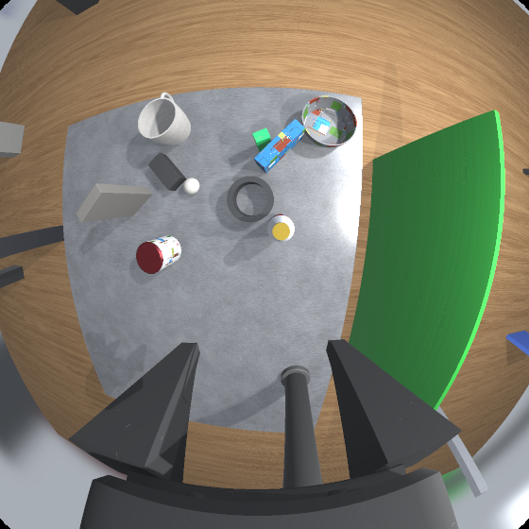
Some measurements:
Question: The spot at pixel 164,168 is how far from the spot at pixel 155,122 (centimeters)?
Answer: About 13.0cm.

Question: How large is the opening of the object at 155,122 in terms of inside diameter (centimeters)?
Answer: About 9.3cm.

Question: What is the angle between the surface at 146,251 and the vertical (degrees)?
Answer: About 90°.

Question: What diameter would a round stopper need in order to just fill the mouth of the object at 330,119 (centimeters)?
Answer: About 12.0cm.

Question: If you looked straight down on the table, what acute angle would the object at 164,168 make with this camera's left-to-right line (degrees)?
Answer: About 50°.

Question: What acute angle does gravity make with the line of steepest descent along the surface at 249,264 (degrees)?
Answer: About 90°.

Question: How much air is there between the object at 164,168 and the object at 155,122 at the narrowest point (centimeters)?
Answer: About 2.2cm.

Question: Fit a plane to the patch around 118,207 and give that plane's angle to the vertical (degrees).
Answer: About 0°.

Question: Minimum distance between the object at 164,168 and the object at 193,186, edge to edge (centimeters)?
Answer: About 0.9cm.

